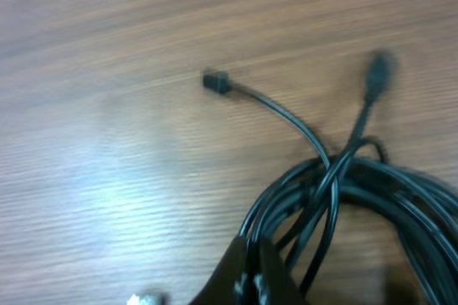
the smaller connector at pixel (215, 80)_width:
1.5 centimeters.
